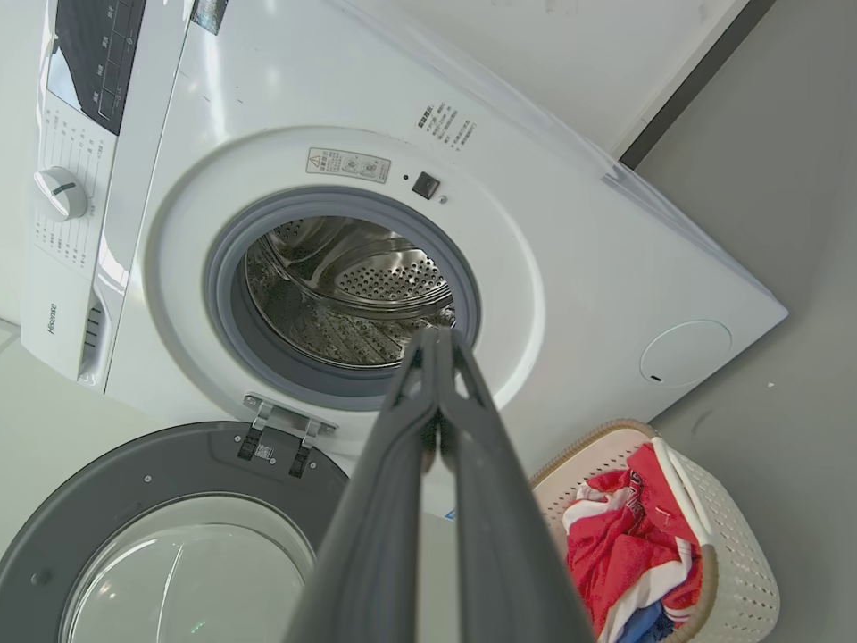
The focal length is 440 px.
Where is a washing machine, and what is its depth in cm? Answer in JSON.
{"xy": [312, 195], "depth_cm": 46.1}
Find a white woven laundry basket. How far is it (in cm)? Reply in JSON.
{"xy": [737, 608], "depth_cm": 37.4}
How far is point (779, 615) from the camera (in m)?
0.424
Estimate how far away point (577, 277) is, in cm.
49.1
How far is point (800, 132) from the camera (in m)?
0.655
